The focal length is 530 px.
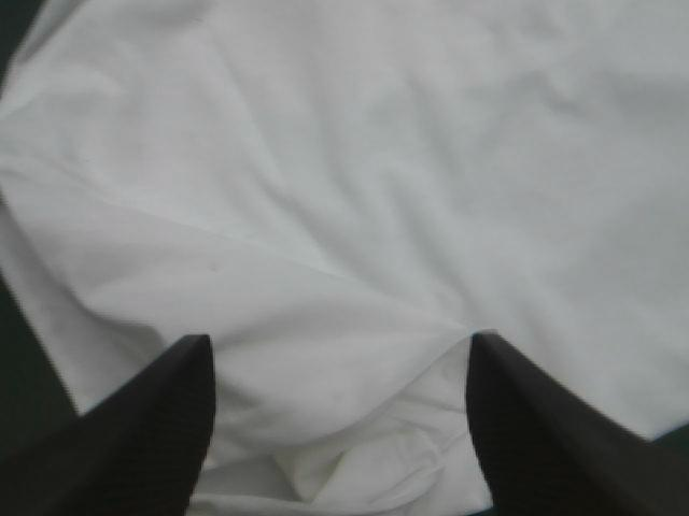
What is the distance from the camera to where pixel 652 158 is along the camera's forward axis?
0.796 ft

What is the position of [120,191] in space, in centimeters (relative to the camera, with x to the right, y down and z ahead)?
(-9.3, -1.7, 22.7)

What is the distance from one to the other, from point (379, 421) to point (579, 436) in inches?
6.23

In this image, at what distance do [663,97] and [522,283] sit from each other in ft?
0.349

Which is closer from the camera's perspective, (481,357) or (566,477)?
(566,477)

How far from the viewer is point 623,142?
0.798 feet

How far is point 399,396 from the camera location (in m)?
0.226

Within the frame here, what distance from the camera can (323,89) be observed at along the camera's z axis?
0.795 ft

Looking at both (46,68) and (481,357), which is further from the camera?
(46,68)

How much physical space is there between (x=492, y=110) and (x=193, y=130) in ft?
0.443

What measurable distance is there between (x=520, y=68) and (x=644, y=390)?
15.4 cm

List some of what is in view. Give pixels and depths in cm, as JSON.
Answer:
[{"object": "shirt", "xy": [354, 195], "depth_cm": 23.8}]

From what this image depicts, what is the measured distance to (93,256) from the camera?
0.203 m

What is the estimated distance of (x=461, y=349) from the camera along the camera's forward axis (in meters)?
0.232

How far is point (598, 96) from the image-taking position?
0.800 feet

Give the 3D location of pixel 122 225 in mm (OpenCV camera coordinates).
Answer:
(-86, -3, 211)

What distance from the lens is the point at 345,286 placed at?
0.229 metres

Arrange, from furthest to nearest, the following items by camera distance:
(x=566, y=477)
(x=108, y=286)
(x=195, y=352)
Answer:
1. (x=108, y=286)
2. (x=195, y=352)
3. (x=566, y=477)
